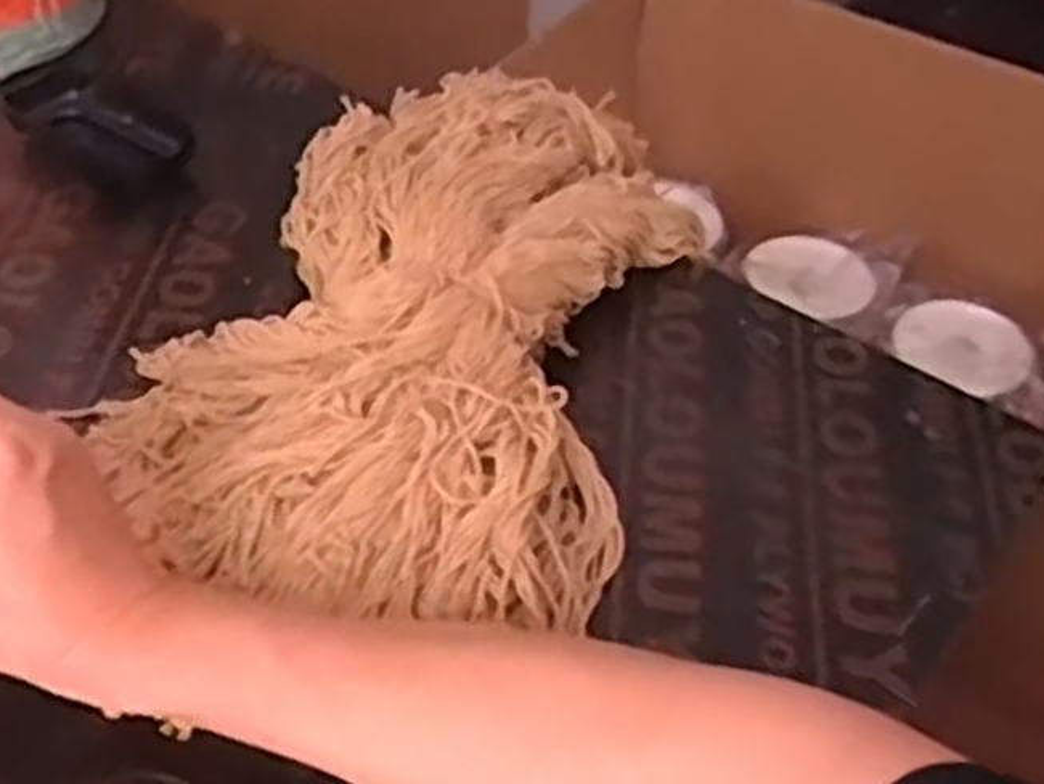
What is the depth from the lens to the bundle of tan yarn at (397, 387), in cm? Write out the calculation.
Edge pixels: (87, 442), (699, 224)
Actual size parallel to the image plane ~ 29.7 cm
Size in the image = sqrt((699 - 87)**2 + (442 - 224)**2) = 650 px
Focal length ~ 1250 px
Distance from the camera = focal length * actual size / size in the image = 1250 * 29.7 / 650 = 57.1 cm
